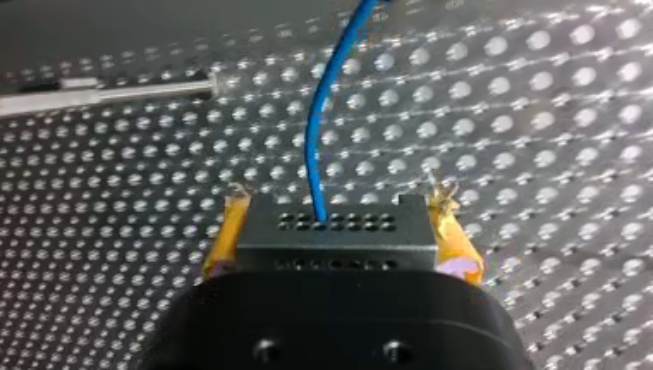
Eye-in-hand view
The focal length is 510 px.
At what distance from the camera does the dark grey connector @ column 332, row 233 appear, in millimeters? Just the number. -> 109
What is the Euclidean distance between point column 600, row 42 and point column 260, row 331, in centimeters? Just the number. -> 23.9
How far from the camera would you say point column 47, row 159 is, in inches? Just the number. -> 16.3
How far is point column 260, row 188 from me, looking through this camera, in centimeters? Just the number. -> 34.4
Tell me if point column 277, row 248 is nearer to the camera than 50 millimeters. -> no
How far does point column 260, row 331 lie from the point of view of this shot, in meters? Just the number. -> 0.075
